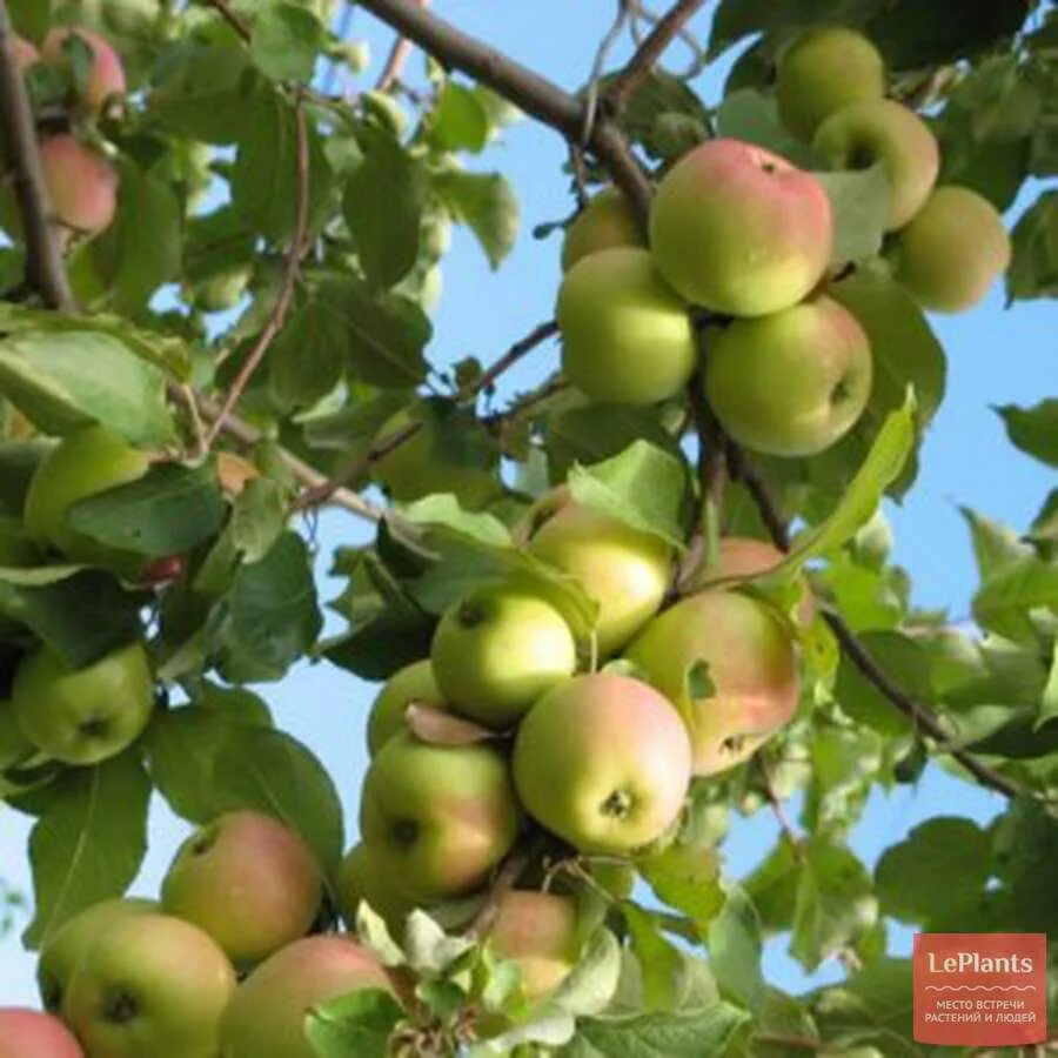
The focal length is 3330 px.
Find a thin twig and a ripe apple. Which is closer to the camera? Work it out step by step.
Thin twig: pixel (287, 278), depth ~ 149.5 cm
Ripe apple: pixel (740, 229), depth ~ 125.4 cm
Compare the depths: 125.4 < 149.5
Answer: ripe apple
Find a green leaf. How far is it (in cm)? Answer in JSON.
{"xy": [86, 839], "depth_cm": 132.0}
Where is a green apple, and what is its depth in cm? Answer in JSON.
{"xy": [603, 764], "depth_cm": 108.6}
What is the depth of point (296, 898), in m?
1.15
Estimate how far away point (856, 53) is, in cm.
144.7
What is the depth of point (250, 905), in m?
1.14
